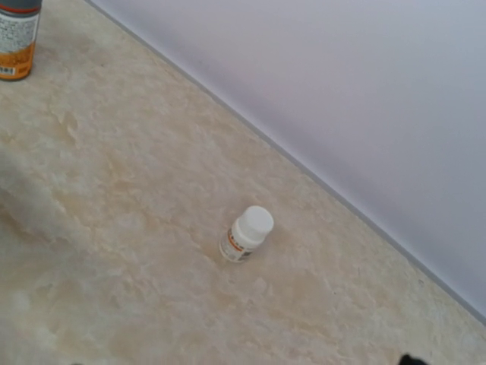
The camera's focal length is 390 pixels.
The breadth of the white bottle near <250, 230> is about 0.030 m.
